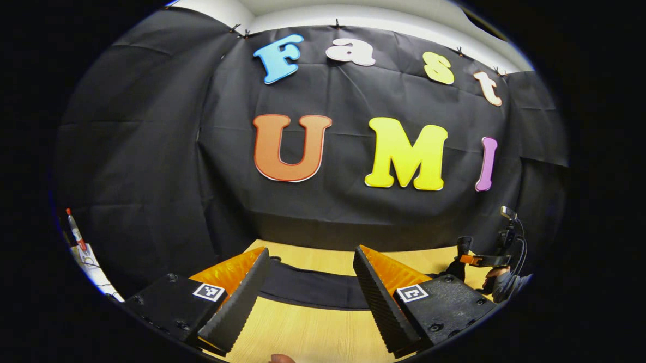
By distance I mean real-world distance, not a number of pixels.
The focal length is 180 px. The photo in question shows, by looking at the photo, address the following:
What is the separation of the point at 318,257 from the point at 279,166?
19.96 inches

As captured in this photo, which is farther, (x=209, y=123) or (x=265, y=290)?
(x=209, y=123)

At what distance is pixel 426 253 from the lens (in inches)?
27.68

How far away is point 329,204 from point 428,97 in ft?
2.356

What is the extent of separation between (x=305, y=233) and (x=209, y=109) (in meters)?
0.826

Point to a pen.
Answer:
(76, 234)

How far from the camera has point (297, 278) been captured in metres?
0.588

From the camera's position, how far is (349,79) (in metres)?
0.635

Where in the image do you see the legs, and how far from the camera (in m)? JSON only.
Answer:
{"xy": [311, 287], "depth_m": 0.539}

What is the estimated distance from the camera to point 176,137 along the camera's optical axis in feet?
1.809

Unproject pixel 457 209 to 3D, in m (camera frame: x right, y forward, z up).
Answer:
(0.666, 0.664, -0.159)

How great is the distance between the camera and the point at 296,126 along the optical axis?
2.264 feet

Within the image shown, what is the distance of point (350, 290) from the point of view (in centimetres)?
52.6

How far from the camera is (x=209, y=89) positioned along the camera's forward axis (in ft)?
2.086

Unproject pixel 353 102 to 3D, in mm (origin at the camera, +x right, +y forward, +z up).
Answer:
(129, 648, 371)

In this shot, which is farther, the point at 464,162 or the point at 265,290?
the point at 464,162

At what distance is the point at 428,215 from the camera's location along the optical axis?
26.41 inches

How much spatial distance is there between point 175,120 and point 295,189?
675 mm
